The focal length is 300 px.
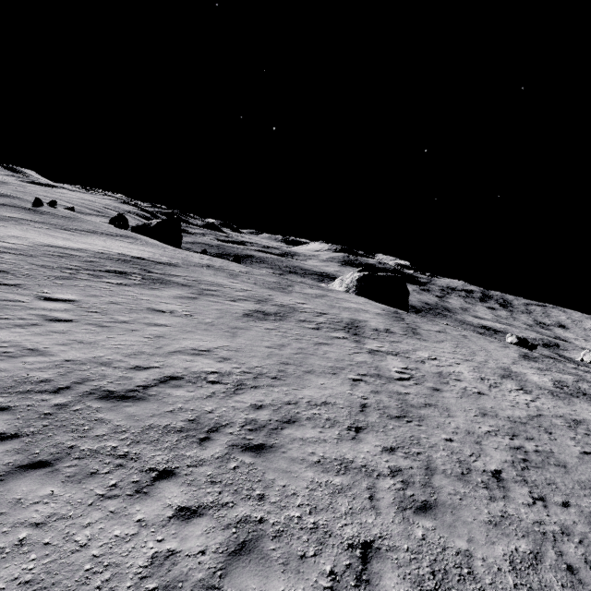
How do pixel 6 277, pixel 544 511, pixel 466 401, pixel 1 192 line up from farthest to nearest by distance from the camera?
pixel 1 192, pixel 6 277, pixel 466 401, pixel 544 511

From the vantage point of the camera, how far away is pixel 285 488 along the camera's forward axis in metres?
6.36

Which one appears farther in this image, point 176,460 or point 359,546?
point 176,460

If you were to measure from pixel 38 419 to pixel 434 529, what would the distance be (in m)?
8.91

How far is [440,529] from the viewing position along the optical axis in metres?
6.27

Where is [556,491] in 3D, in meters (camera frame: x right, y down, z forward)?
(7.67, 5.77, 8.69)

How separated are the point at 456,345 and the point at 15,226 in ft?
153

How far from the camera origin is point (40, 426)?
6387 millimetres

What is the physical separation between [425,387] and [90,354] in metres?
14.6

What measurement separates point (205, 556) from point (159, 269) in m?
27.8

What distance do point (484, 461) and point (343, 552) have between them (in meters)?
6.63

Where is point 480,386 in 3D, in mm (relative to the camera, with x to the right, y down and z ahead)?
(10779, 5295, 17203)

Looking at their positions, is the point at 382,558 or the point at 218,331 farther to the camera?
the point at 218,331

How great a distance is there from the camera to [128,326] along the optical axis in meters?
13.3

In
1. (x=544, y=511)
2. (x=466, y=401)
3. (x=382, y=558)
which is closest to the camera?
(x=382, y=558)

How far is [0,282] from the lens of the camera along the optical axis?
1486 centimetres

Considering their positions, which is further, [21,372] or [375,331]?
[375,331]

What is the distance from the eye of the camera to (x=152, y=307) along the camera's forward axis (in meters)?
16.8

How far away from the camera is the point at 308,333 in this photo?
1970 cm

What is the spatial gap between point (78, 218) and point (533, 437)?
68.6 meters

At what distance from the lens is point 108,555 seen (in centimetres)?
432

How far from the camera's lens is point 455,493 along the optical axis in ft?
24.7

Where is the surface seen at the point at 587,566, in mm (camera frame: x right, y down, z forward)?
(6193, 5743, 6262)
